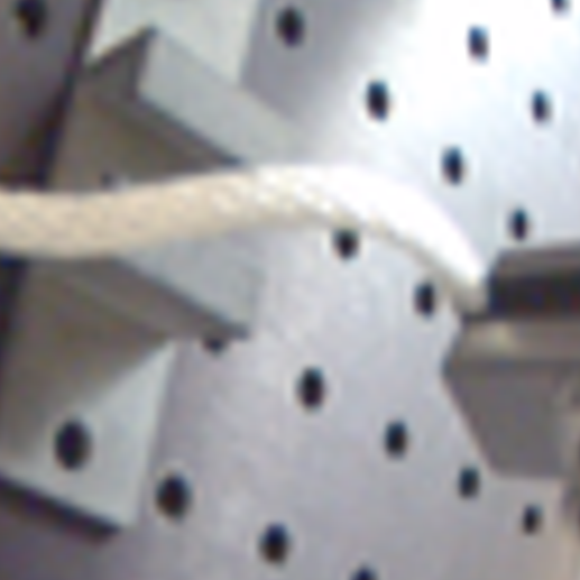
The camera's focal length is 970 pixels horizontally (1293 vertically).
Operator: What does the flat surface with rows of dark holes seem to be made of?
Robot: It seems to be made of metal.
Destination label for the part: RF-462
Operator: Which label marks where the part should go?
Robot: RF-462
Operator: What's the additional depth of the spot at pixel (x=32, y=510) compared with the fixture @ (x=142, y=225)?
Robot: around 1.4 in
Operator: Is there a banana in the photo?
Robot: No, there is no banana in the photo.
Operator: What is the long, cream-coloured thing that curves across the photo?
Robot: It looks like a rope or thick cord.
Operator: Pick the farther one: the spot at pixel (x=262, y=32) or the spot at pixel (x=529, y=161).
Robot: the spot at pixel (x=529, y=161)
